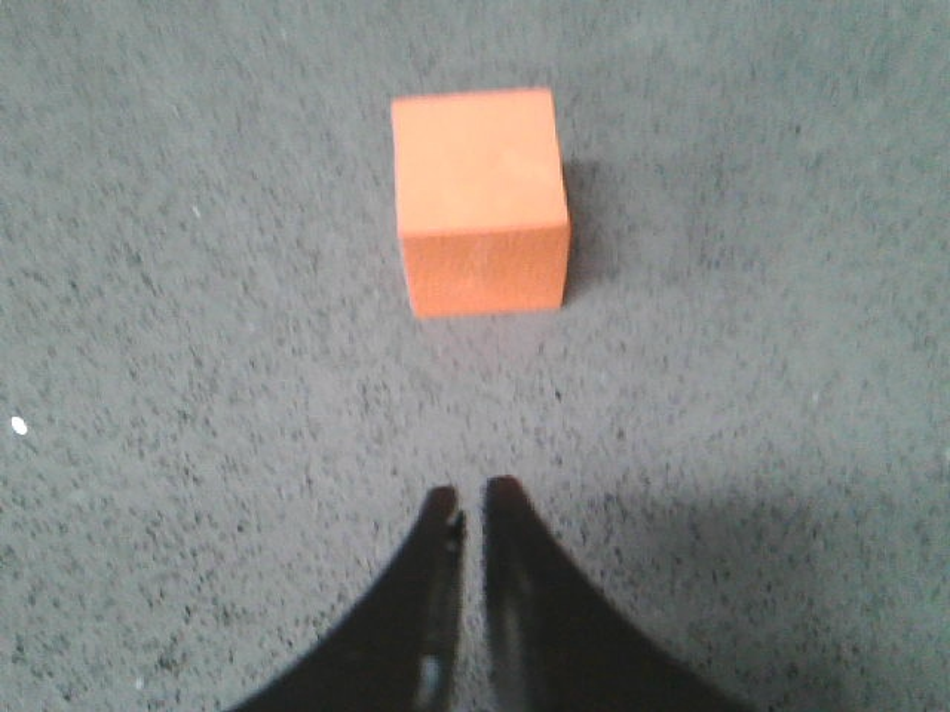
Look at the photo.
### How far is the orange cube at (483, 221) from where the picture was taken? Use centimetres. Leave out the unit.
24.1

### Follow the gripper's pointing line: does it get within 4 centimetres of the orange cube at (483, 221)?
yes

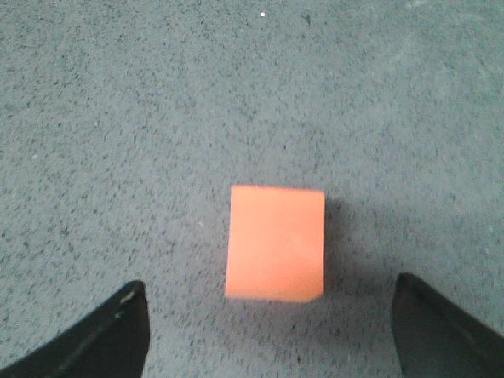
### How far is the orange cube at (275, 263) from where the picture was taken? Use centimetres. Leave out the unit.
24.8

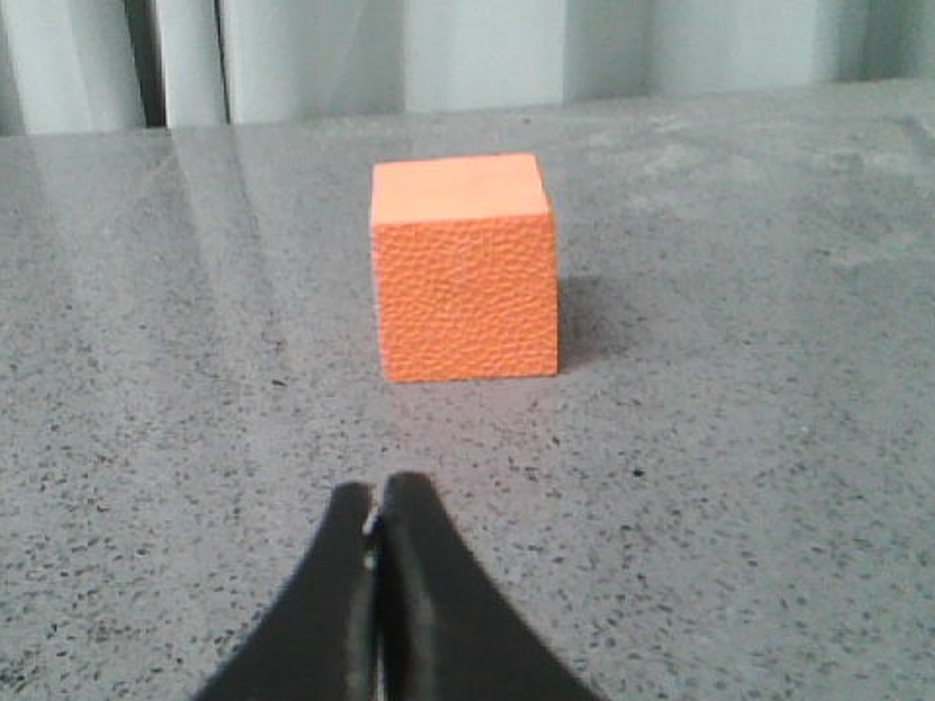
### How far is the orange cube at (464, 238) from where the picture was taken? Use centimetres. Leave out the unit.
30.3

